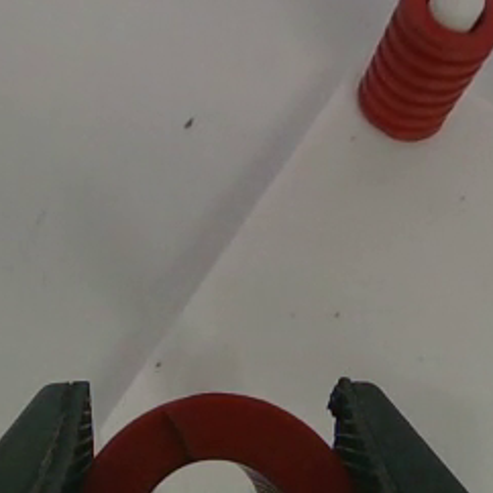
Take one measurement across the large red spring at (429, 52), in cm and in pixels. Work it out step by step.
Real size: about 2.8 cm
Endpoints: (385, 31), (472, 74)
Size in pixels = sqrt((472 - 385)^2 + (74 - 31)^2) = 97 px
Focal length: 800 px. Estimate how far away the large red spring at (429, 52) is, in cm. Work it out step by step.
Depth = focal length * real size / size in pixels = 800 * 2.8 / 97 = 23.1 cm
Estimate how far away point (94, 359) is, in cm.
23.0
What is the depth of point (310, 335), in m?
0.231
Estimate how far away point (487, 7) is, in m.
0.221
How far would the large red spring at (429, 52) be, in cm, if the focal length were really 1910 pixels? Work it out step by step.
Depth = focal length * real size / size in pixels = 1910 * 2.8 / 97 = 55.1 cm
